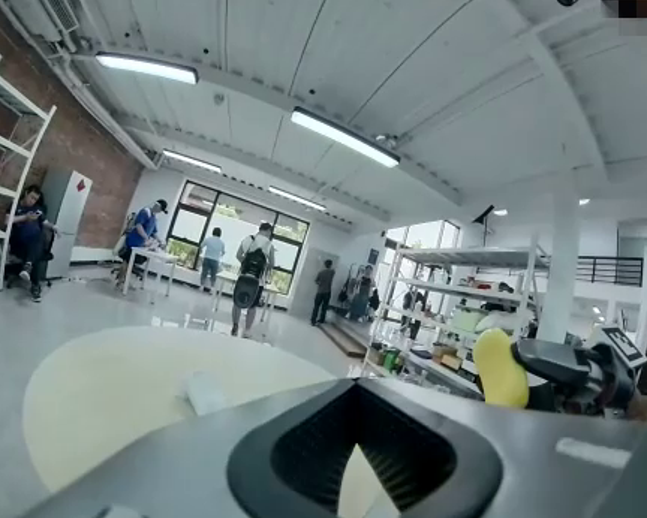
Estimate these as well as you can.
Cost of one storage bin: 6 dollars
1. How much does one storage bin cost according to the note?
One storage bin costs 6 dollars.
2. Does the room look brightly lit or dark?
It looks brightly lit, with ceiling lights on and daylight coming through large windows.
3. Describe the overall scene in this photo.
This is a large indoor workspace with a white ceiling, long ceiling lights and big windows at the far end. Several people are standing or sitting around the room, some near white tables. Metal shelves holding assorted items stand on the right, and part of a dark device is close to the camera.
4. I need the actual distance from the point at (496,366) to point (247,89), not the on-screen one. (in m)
2.92
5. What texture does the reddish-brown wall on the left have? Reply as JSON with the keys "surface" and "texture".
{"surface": "left wall", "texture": "brick"}
